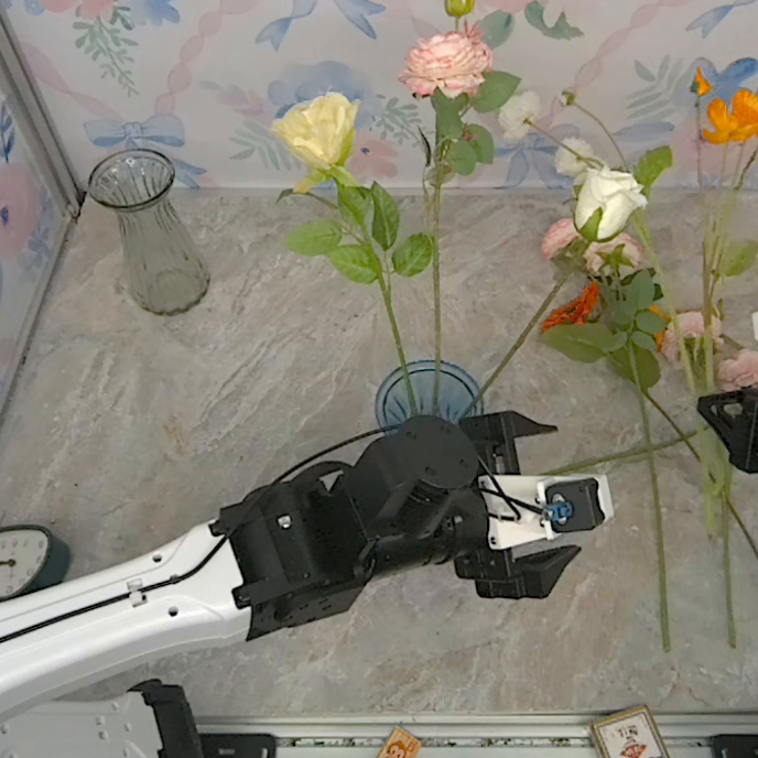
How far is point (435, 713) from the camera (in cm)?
80.0
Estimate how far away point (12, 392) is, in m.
1.073
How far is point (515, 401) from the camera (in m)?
1.018
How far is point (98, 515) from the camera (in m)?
0.920
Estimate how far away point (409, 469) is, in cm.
50.3
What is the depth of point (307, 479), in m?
0.556
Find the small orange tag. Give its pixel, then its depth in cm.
(399, 751), 76.2 cm
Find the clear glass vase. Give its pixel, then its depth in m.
(139, 184), 1.000 m
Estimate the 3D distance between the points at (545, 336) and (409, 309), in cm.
18.6
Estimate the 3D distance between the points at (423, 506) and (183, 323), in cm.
67.8
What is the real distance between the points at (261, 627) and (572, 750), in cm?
46.5
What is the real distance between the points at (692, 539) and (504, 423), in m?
0.407
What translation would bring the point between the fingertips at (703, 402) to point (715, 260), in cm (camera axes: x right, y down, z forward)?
2.8, -13.8, 4.4
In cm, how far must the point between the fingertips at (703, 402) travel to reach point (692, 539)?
20.1
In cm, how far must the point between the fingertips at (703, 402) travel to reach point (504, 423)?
27.2
